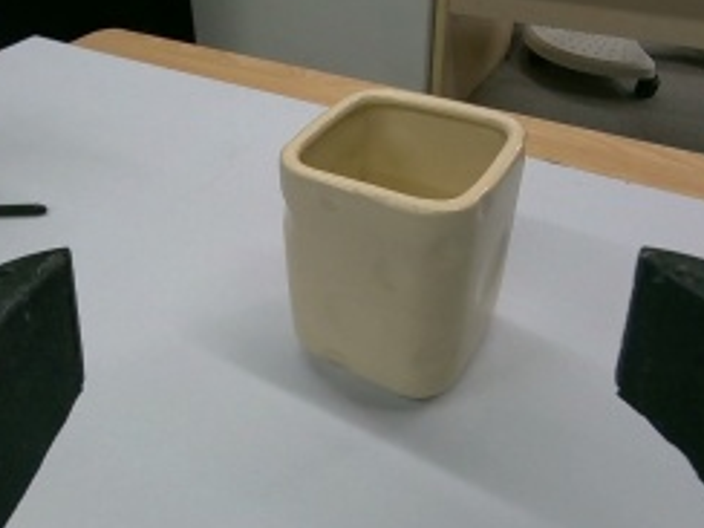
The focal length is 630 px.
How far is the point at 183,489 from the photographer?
251 mm

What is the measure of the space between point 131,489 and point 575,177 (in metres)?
0.33

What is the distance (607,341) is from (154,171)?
1.004 feet

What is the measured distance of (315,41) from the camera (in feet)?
5.35

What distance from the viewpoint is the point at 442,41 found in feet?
5.02

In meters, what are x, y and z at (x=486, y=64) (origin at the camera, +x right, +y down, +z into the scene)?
(0.394, -0.592, 1.877)

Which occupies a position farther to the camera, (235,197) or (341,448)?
(235,197)

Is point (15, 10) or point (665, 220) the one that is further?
point (15, 10)

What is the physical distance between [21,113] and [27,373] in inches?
20.20

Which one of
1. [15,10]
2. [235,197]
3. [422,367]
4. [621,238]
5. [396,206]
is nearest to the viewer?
[396,206]

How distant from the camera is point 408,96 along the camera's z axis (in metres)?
0.28

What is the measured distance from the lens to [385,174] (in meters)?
0.30

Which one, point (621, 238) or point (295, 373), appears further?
point (621, 238)

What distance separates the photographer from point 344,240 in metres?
0.24

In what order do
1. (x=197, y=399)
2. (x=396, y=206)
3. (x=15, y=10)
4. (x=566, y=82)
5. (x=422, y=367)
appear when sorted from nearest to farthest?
(x=396, y=206)
(x=422, y=367)
(x=197, y=399)
(x=15, y=10)
(x=566, y=82)

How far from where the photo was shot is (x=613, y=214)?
15.37 inches

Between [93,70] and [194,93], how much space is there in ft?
0.41

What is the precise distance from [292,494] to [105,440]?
0.09m

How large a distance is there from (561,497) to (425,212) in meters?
0.13

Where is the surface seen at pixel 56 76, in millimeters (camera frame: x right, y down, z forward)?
(-280, -177, 562)

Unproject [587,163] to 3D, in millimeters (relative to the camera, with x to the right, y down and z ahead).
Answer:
(169, -74, 468)

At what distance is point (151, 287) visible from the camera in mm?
341

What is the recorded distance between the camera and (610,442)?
271mm
